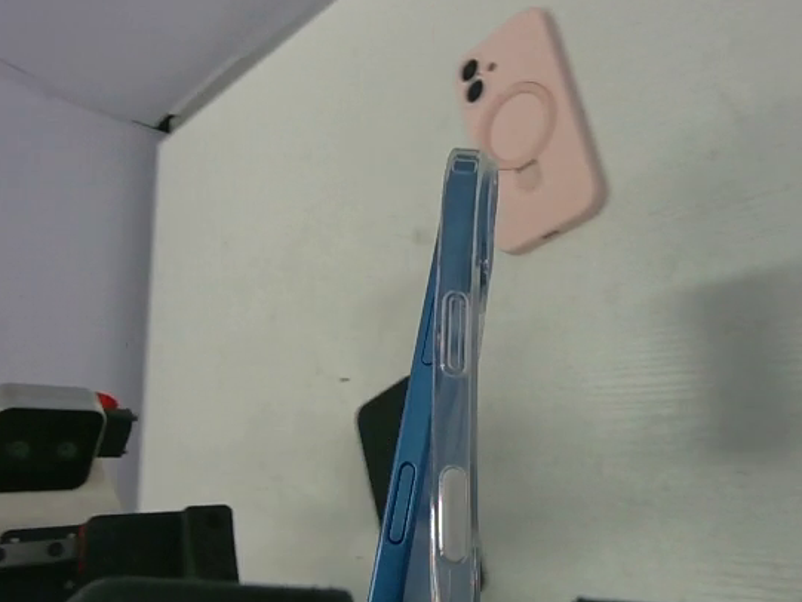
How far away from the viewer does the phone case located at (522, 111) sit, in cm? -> ~31.8 centimeters.
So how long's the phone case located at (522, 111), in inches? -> ~4.7 inches.
